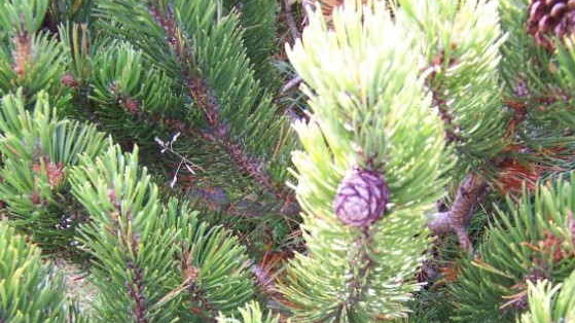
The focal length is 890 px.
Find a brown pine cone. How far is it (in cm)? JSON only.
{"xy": [361, 198], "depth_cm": 40.1}
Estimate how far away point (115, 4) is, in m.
0.509
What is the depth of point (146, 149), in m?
0.574
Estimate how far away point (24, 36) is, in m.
0.497
